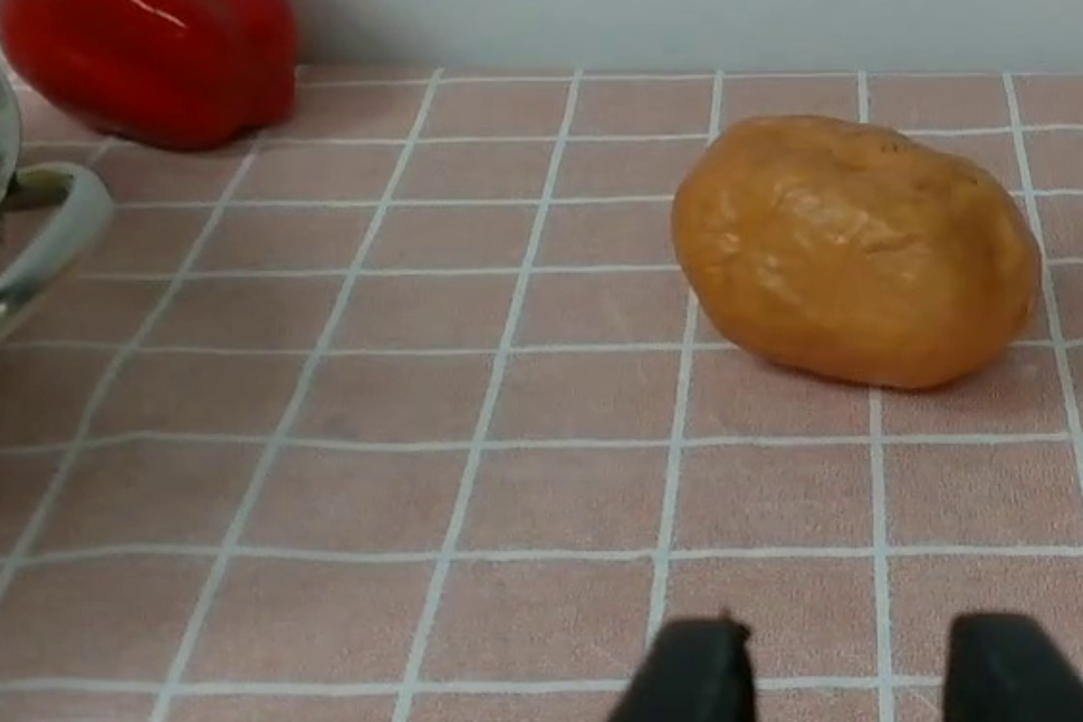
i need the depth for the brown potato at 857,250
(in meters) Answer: 0.364
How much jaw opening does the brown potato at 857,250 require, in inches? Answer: 2.2
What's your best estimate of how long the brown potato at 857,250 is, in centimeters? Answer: 8.4
